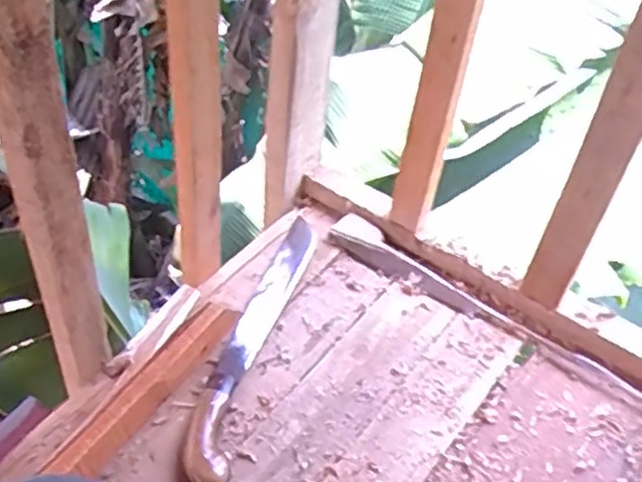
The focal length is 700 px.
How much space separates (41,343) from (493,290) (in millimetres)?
798

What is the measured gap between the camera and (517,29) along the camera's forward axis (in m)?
1.694

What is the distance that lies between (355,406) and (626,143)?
0.400 meters

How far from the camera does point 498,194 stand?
1737 mm

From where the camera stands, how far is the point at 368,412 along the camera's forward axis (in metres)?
0.810

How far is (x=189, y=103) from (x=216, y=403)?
1.099 ft

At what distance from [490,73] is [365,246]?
0.857m

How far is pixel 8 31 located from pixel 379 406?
55.0 cm

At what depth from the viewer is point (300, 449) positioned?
769 millimetres

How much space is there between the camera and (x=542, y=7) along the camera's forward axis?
169.0 cm

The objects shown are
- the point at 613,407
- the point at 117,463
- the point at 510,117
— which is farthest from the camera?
the point at 510,117

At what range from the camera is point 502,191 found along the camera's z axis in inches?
68.24

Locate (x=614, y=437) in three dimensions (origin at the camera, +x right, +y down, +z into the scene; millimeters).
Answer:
(324, 219, 816)

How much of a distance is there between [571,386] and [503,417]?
98mm

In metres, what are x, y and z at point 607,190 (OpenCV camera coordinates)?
(0.303, -0.053, 0.784)

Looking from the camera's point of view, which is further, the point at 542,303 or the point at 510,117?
the point at 510,117

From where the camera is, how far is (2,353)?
119.8cm

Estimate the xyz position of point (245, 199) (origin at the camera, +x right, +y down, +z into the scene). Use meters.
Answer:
(-0.217, -0.117, 1.999)

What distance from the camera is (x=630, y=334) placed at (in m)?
0.887

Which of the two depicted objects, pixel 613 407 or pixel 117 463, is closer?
pixel 117 463

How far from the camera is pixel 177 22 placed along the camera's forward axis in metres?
0.704

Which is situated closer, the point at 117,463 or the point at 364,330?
the point at 117,463

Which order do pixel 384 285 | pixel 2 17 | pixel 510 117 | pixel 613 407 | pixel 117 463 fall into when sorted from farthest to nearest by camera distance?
pixel 510 117 > pixel 384 285 > pixel 613 407 > pixel 117 463 > pixel 2 17
